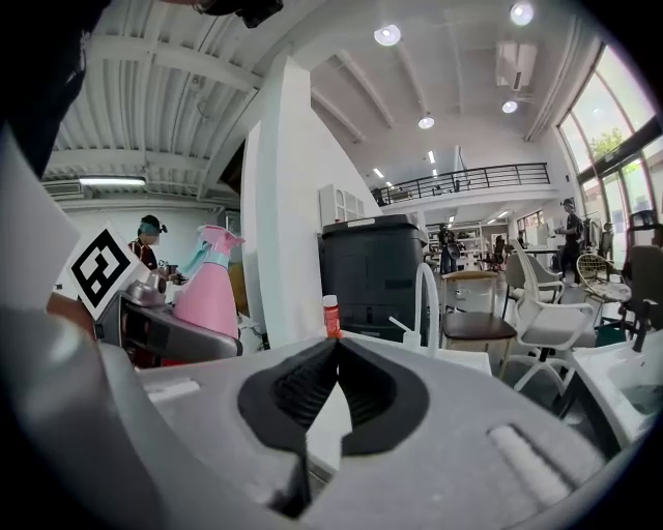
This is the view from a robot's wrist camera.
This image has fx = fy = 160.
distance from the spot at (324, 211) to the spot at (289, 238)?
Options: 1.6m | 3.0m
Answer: 1.6m
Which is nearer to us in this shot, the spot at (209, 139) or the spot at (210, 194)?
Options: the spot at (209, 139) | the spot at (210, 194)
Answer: the spot at (209, 139)
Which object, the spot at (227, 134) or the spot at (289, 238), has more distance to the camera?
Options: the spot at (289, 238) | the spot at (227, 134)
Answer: the spot at (227, 134)
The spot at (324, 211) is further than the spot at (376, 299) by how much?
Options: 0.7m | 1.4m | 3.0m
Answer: 1.4m
